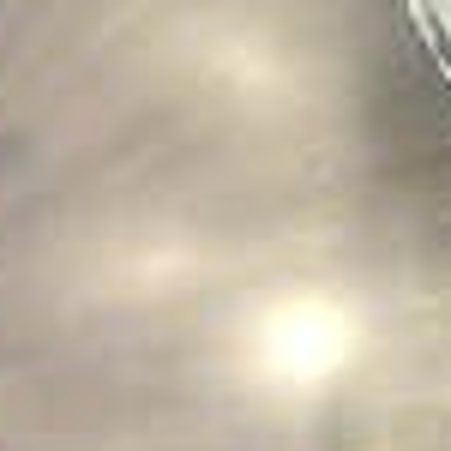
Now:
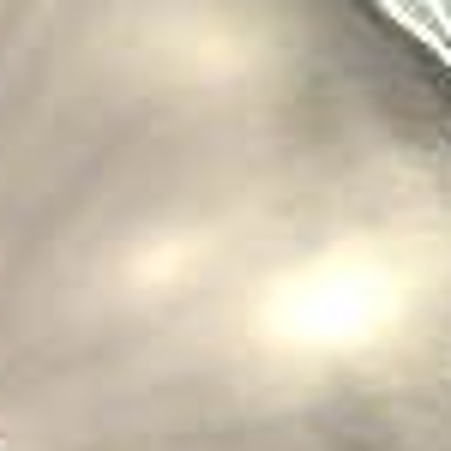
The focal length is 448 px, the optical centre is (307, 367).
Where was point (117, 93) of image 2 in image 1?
[193, 71]
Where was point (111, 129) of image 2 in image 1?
[180, 96]
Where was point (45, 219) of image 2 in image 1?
[98, 157]
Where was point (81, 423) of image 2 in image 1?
[71, 344]
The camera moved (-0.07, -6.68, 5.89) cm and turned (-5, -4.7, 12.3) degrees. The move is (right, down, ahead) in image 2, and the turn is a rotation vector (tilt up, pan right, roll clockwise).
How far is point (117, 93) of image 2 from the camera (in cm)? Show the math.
Match in image 1: (193, 71)
Lens distortion: too large to triangulate
Estimated depth ≈ 21.3 cm
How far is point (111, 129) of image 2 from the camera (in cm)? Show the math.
Match in image 1: (180, 96)
Lens distortion: too large to triangulate
Estimated depth ≈ 22.7 cm
